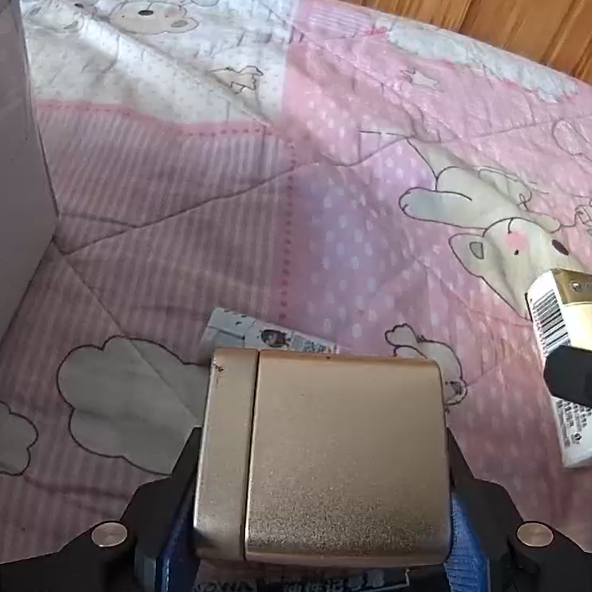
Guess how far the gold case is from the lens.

roughly 9.5 centimeters

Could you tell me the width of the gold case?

roughly 5.1 centimeters

